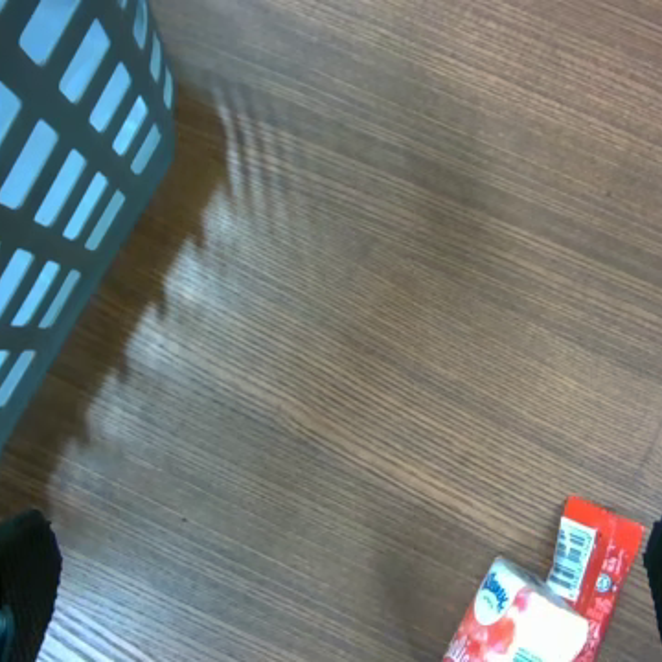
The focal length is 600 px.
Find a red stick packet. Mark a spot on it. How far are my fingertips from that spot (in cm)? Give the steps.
Where the fingertips would meet: pixel (350, 544), depth ≈ 9.5 cm
Red stick packet: pixel (598, 545), depth ≈ 27.0 cm
Forward = object depth - fingertip depth = 27.0 - 9.5 = 17.5 cm
Right of the fingertips ≈ 11.1 cm
Down from the fingertips ≈ 6.3 cm
Total distance = √(forward² + right² + down²) = √(17.5² + 11.1² + 6.3²) = 21.7 cm
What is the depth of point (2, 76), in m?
0.14
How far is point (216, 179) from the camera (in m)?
0.30
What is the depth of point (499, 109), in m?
0.30
